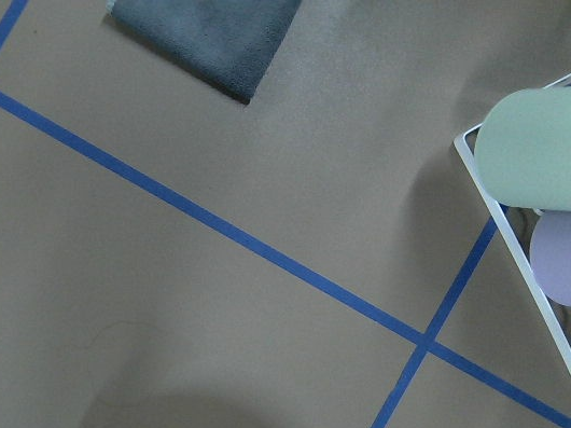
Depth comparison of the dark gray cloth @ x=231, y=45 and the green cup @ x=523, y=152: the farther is the dark gray cloth.
